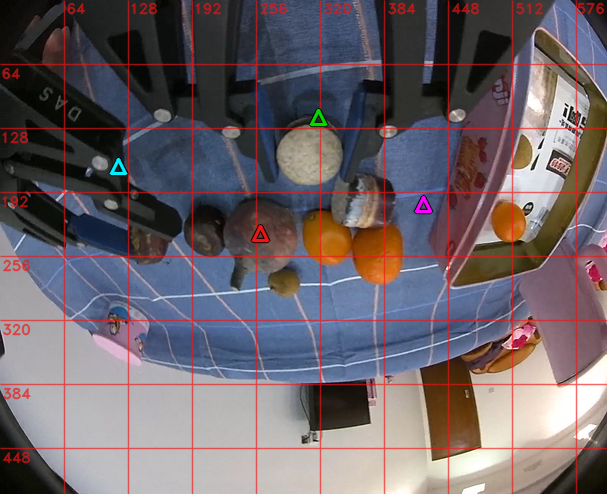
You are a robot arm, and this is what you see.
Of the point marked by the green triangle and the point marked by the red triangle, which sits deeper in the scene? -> the point marked by the red triangle
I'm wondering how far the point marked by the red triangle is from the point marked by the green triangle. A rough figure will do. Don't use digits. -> seven centimetres
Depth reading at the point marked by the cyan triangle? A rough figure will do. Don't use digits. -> seven centimetres
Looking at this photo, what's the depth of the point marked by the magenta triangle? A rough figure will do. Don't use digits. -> sixteen centimetres
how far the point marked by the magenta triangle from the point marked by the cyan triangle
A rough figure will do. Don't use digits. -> nineteen centimetres
